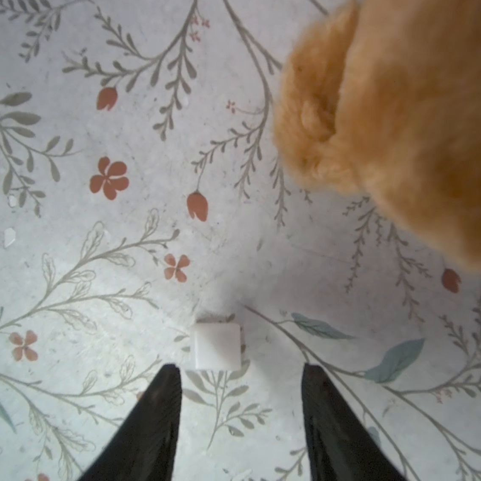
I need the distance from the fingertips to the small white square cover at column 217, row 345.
0.030 m

